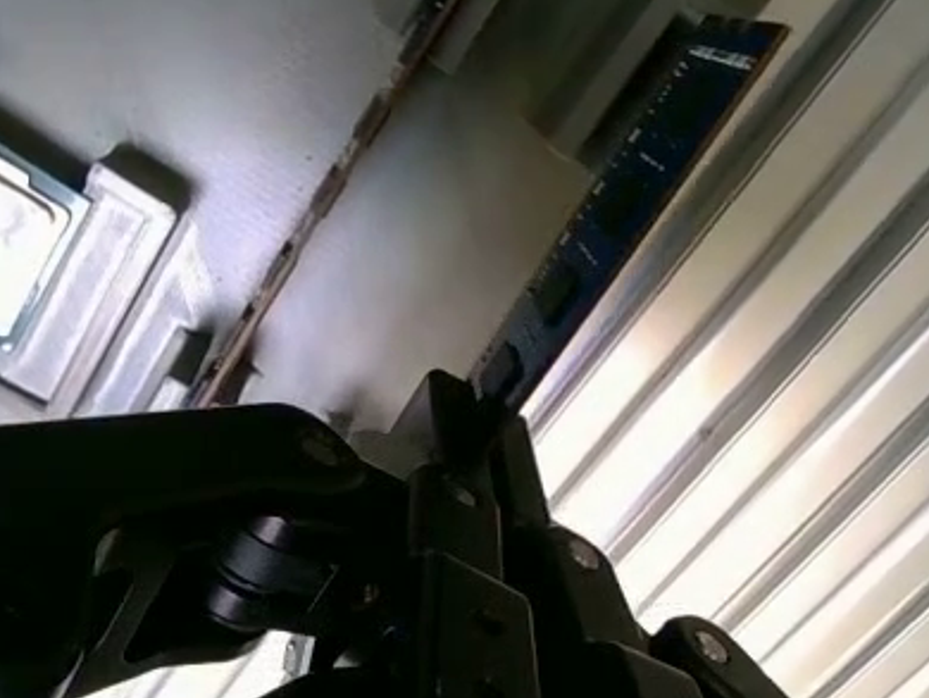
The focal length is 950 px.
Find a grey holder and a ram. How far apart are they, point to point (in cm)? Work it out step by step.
Grey holder: at (122, 256), depth ≈ 18.3 cm
Ram: at (632, 194), depth ≈ 13.2 cm
Difference in the image plane ≈ 8.8 cm
Depth difference = 18.3 - 13.2 = 5.1 cm
Straight-line distance = √(difference in the image plane² + depth difference²) = √(8.8² + 5.1²) = 10.2 cm
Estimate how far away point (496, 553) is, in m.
0.113
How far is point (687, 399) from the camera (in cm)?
22.0
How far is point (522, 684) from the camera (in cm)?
8.5
